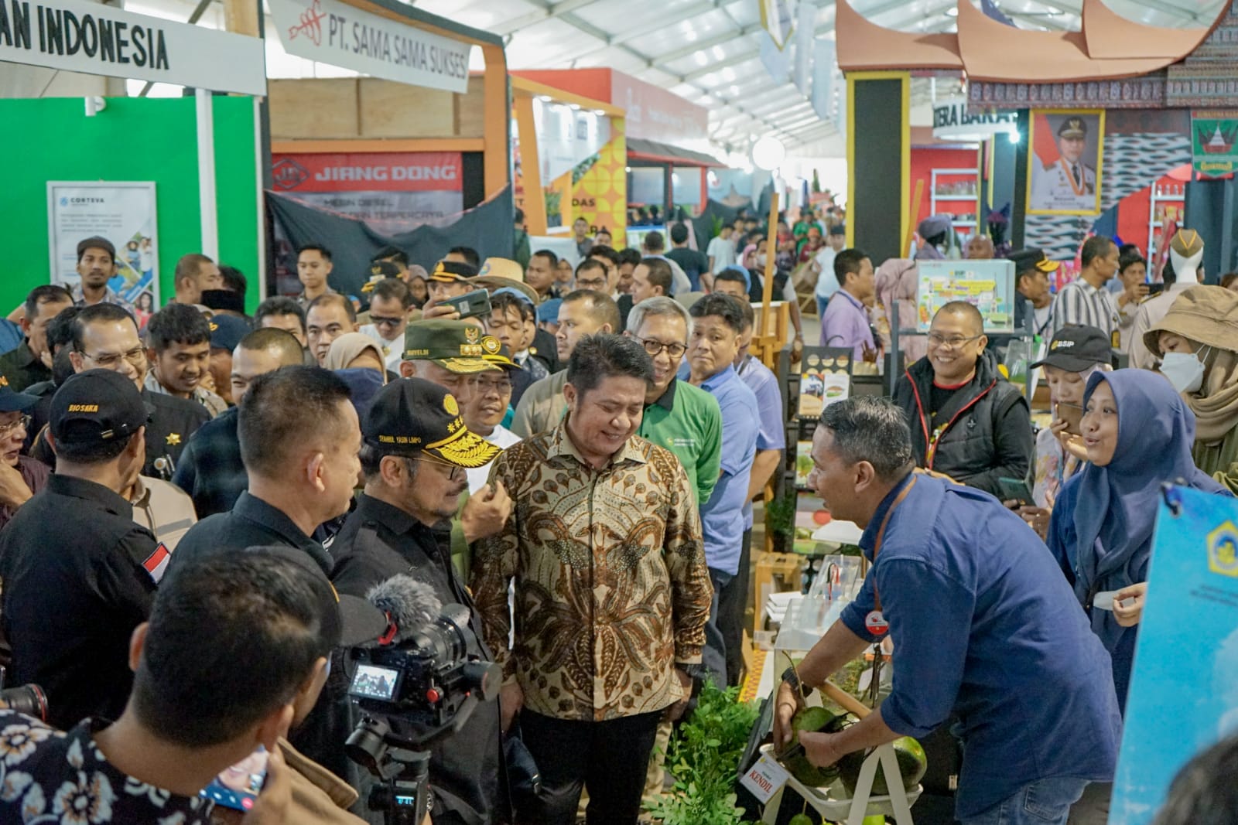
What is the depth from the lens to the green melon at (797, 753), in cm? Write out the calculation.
Opposite edges: (814, 705), (814, 787)
True span parallel to the image plane ≈ 20.2 cm
Apparent span = 787 - 705 = 82 px
Focal length ≈ 1220 px
Depth = focal length · true span / apparent span = 1220 · 20.2 / 82 = 300.5 cm
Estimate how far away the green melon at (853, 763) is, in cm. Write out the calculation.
Opposite edges: (843, 784), (926, 758)
True span parallel to the image plane ≈ 21.8 cm
Apparent span = √((926 - 843)² + (784 - 758)²) = 87 px
Depth = focal length · true span / apparent span = 1220 · 21.8 / 87 = 305.7 cm
